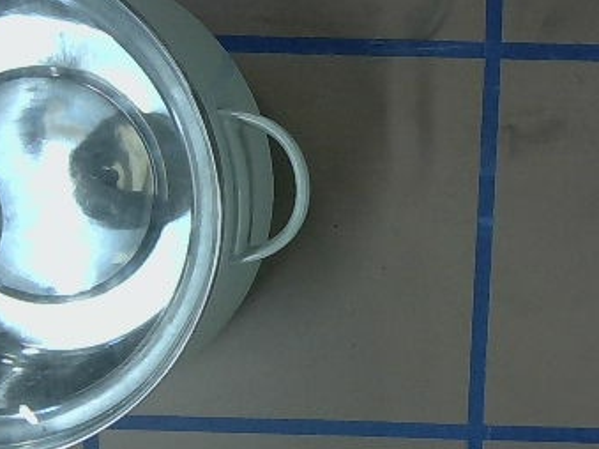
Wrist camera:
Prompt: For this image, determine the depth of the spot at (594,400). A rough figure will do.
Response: Around 19 inches.

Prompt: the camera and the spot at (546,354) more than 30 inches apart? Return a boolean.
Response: False

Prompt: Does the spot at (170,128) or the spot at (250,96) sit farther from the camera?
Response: Probably the spot at (250,96).

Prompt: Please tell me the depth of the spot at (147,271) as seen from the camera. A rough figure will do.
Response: Around 18 inches.

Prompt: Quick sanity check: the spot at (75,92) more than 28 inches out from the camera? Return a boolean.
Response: False

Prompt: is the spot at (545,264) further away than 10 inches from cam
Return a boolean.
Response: True

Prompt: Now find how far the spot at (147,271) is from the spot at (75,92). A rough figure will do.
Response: Looks like 4 inches.

